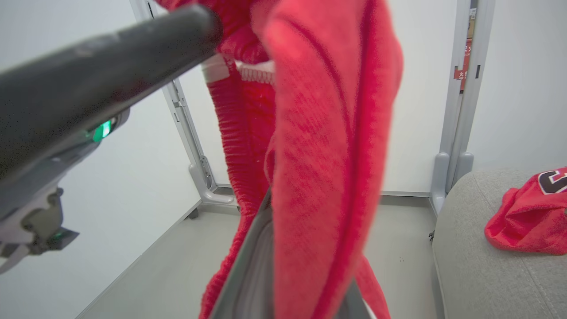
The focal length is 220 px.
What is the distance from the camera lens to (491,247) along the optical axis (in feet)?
0.969

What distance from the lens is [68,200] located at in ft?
1.739

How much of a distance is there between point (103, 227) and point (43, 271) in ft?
0.506

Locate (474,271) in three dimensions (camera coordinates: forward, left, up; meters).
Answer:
(0.305, -0.279, -0.164)

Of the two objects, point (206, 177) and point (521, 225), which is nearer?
point (521, 225)

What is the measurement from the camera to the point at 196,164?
915 mm

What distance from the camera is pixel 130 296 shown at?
689 mm

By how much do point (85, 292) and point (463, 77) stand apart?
119.4cm

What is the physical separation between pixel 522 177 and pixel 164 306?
0.913 metres

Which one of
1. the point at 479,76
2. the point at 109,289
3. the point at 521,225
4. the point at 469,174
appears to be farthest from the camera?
the point at 109,289

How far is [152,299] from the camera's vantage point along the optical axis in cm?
66.5

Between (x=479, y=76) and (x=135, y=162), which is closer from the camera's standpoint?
(x=479, y=76)

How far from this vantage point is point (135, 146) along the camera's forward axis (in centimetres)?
68.8

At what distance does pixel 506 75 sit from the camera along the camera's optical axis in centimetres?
55.0

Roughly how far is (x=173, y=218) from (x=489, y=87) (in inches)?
43.49

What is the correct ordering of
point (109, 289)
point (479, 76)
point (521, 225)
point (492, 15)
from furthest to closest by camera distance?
point (109, 289), point (479, 76), point (492, 15), point (521, 225)

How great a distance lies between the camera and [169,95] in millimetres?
829

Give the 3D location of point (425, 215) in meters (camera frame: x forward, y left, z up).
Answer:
(0.760, -0.506, -0.199)

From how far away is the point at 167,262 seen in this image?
31.10 inches

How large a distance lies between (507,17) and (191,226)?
124.1 centimetres

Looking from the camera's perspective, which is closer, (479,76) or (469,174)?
(469,174)

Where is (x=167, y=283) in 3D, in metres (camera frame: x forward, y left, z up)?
(0.709, 0.383, -0.410)

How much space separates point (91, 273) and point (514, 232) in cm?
90.8
